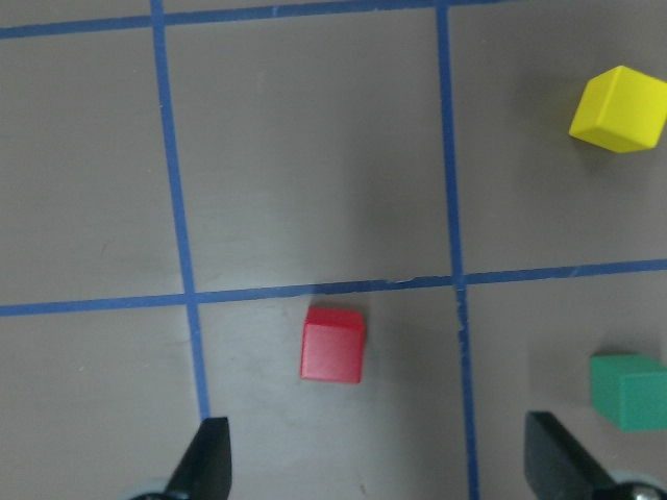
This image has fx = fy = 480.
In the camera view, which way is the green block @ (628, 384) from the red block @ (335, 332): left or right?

right

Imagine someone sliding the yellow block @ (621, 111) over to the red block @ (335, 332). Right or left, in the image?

left

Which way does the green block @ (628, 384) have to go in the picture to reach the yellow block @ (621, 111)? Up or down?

up

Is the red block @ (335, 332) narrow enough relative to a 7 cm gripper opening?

yes

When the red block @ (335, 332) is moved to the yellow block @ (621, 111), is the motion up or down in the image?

up

